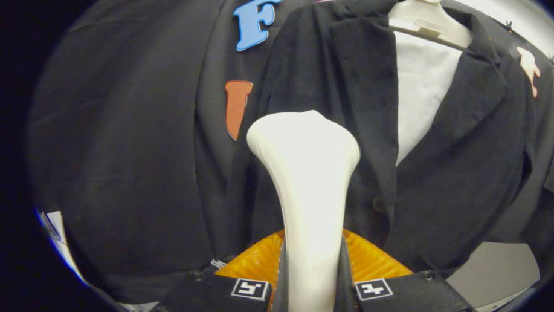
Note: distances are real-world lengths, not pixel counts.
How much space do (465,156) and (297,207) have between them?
7.49 inches

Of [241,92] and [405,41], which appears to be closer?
[405,41]

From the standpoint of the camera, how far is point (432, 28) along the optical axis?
0.13 meters

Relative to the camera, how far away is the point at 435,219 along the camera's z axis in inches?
6.24

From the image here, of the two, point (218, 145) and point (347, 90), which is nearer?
point (347, 90)

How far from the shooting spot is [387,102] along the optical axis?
0.535 ft

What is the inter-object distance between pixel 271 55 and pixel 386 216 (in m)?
0.28

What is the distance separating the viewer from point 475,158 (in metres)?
0.13

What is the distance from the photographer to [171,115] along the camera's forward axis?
640 mm

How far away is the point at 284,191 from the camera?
12.6 centimetres

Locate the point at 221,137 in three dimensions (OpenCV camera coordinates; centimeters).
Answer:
(-22.3, -8.1, 74.7)

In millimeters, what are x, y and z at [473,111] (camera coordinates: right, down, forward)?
(201, -55, 117)

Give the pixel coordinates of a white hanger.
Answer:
(429, 20)

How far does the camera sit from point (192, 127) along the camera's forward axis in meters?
0.74

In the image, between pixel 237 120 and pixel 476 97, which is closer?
pixel 476 97

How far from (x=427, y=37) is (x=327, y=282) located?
1.006ft

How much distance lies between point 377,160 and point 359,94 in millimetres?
78

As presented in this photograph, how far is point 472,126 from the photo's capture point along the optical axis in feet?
0.40
